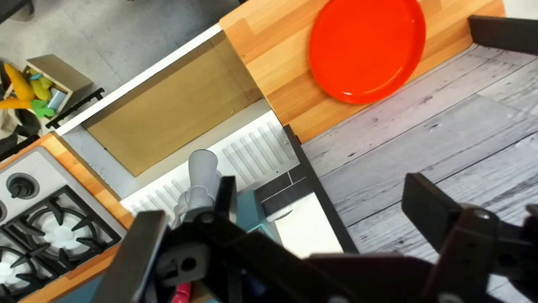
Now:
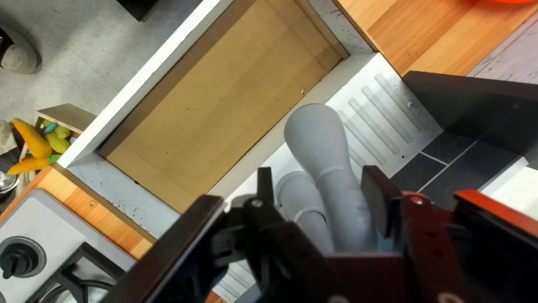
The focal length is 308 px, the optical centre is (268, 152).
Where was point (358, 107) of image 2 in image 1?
[254, 138]
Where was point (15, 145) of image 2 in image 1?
[0, 82]
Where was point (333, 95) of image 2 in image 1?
[242, 127]
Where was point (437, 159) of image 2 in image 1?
[291, 178]
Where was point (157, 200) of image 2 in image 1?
[118, 163]
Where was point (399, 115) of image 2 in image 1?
[278, 148]
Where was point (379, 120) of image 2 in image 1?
[266, 148]
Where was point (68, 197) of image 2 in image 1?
[59, 155]
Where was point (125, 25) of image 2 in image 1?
[115, 0]
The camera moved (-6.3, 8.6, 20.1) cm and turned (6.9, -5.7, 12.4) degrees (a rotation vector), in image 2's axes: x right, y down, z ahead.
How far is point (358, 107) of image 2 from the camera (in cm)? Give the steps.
Same point in image 1: (254, 138)
Lens distortion: small
Corrected for the turn = (254, 138) rotated by (-6.9, 5.7, -12.4) degrees = (286, 175)
Disparity in x = 286 - 358 = -72 px
Pixels from centre = 286 - 268 = 18 px
Depth = (focal length · move right - pixels from centre · move ahead) / disparity = (308 · (-6.3) - 18 · 20.1) / (-72) = (-1940.4 - 361.8) / (-72) = -2302.2 / (-72) = 32.0 cm
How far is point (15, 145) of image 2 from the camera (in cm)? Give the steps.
Same point in image 1: (0, 82)
Lens distortion: small
Corrected for the turn = (0, 82) rotated by (-6.9, 5.7, -12.4) degrees = (47, 174)
Disparity in x = 47 - 15 = 32 px
Pixels from centre = 47 - 268 = -221 px
Depth = (focal length · move right - pixels from centre · move ahead) / disparity = (308 · (-6.3) - (-221) · 20.1) / 32 = (-1940.4 - (-4442.1)) / 32 = 2501.7 / 32 = 78.2 cm
